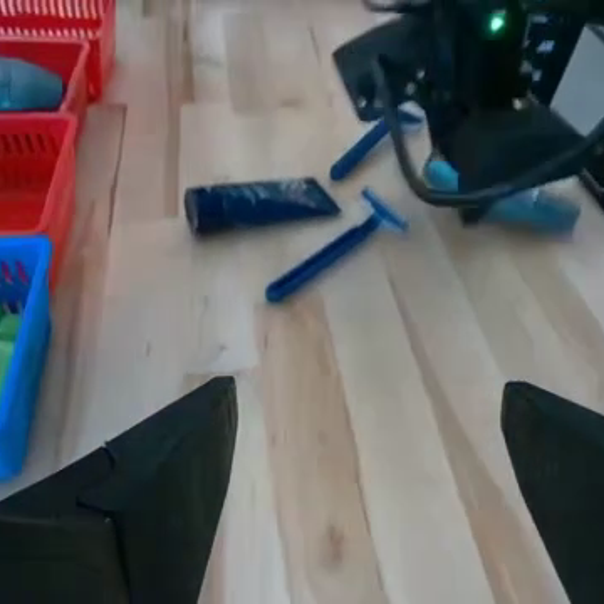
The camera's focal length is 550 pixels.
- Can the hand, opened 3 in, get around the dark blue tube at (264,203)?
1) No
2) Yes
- 2
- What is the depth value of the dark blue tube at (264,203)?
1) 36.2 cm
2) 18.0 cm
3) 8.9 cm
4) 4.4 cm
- 1
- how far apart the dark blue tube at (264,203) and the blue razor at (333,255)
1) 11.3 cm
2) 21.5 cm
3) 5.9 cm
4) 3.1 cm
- 3
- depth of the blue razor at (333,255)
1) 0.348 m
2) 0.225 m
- 1
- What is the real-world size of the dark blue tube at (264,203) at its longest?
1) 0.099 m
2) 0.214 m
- 1
